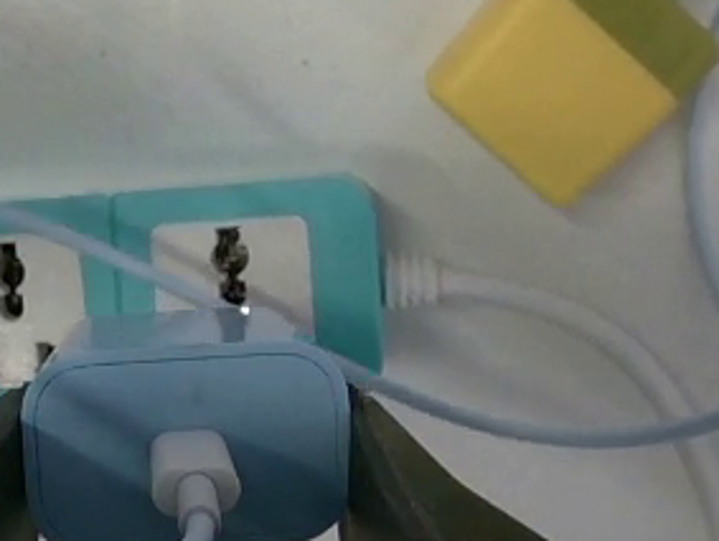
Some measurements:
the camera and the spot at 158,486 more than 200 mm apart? no
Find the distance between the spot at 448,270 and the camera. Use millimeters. 245 mm
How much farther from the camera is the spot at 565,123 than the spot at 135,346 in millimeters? 83 mm
